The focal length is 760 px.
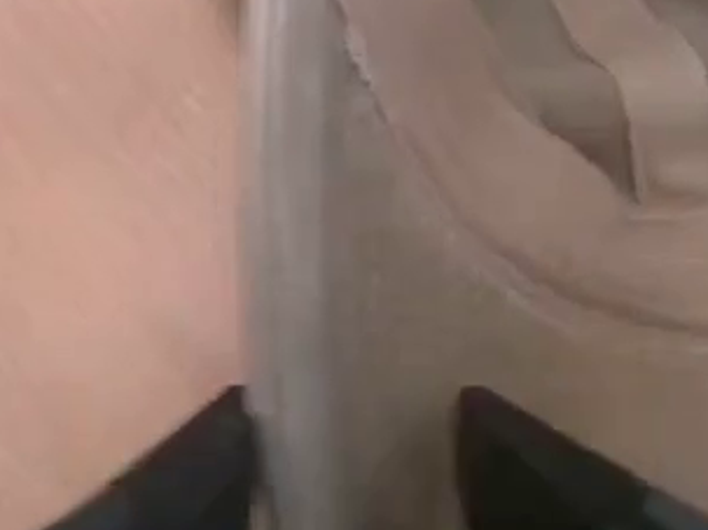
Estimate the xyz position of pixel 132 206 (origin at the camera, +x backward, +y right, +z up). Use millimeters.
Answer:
(-152, -45, 12)

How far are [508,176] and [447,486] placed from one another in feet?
0.191

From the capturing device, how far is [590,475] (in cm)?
7.7

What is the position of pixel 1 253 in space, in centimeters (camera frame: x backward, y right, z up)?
(-14.9, -7.2, 0.2)

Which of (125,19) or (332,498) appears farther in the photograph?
(125,19)

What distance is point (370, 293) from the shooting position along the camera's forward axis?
0.437ft

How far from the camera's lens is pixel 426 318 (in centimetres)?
13.8

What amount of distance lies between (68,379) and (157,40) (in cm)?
7.3

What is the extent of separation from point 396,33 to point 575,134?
3.9 centimetres

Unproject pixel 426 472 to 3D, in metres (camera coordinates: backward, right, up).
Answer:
(-0.135, 0.013, -0.037)

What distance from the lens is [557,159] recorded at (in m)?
0.148

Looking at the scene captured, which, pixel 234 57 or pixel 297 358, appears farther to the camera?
pixel 234 57

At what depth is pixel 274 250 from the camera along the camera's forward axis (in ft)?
0.408

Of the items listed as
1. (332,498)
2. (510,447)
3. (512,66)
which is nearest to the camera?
(510,447)

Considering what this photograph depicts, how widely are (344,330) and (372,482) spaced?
0.026 meters

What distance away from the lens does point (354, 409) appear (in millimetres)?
128

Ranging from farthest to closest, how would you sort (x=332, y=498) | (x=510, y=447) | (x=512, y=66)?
(x=512, y=66) > (x=332, y=498) > (x=510, y=447)

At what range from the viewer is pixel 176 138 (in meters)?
0.155

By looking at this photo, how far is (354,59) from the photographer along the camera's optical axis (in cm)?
13.7

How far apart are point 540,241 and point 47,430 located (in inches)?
4.00

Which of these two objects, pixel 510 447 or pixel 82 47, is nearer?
pixel 510 447

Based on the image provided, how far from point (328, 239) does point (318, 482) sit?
0.040 metres

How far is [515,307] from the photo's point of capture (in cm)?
14.3
